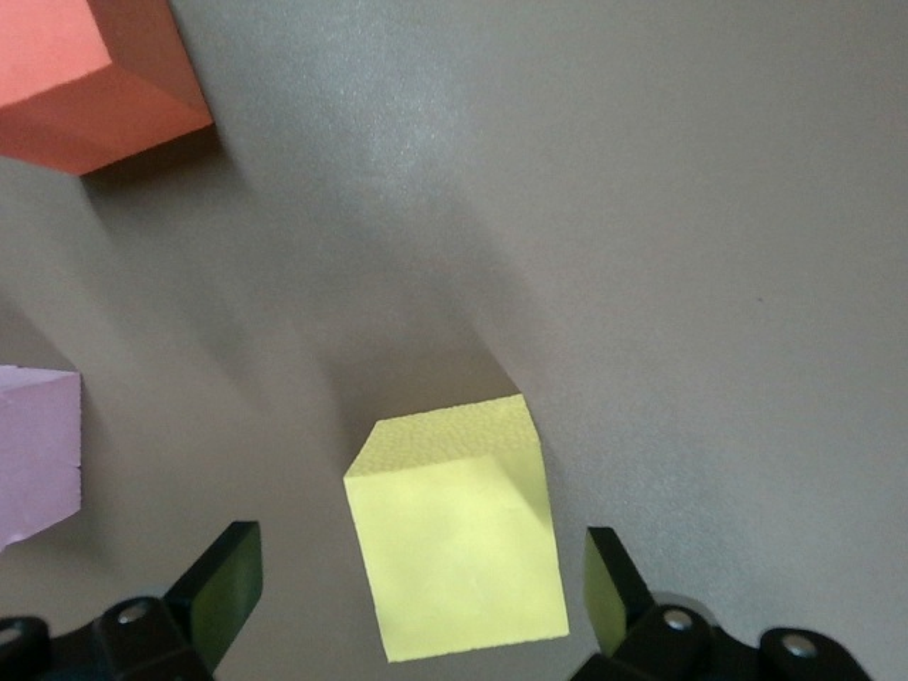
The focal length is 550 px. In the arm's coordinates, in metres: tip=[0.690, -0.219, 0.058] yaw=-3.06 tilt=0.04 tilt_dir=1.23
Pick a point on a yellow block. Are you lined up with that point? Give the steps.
Yellow block: pixel (446, 483)
Spot straight below the gripper: (424, 552)
Gap right in the image ~ 0.008 m
Gap up in the image ~ 0.022 m
Image right, in the arm's axes = (cos(yaw), sin(yaw)) = (cos(-3.06), sin(-3.06)) = (-0.997, -0.082)
Image up, in the arm's axes = (-sin(yaw), cos(yaw)) = (0.082, -0.997)
Move = gap right * image right + gap up * image up = 0.008 * (-0.997, -0.082) + 0.022 * (0.082, -0.997) = (-0.006, -0.023) m
New position = tip + move = (0.690, -0.219) + (-0.006, -0.023) = (0.684, -0.242) m
Length of the move = sqrt((-0.006)**2 + (-0.023)**2) = 0.024 m
Lined up (within 0.02 m)? 0.024 >= 0.02, so no
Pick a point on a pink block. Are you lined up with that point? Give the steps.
Pink block: pixel (39, 397)
Spot straight below the gripper: (424, 552)
Gap right in the image ~ -0.148 m
Gap up in the image ~ 0.040 m
Image right, in the arm's axes = (cos(yaw), sin(yaw)) = (cos(-3.06), sin(-3.06)) = (-0.997, -0.082)
Image up, in the arm's axes = (-sin(yaw), cos(yaw)) = (0.082, -0.997)
Move = gap right * image right + gap up * image up = -0.148 * (-0.997, -0.082) + 0.040 * (0.082, -0.997) = (0.151, -0.028) m
New position = tip + move = (0.690, -0.219) + (0.151, -0.028) = (0.841, -0.247) m
Length of the move = sqrt(0.151**2 + (-0.028)**2) = 0.154 m
Lined up (within 0.02 m)? 0.154 >= 0.02, so no
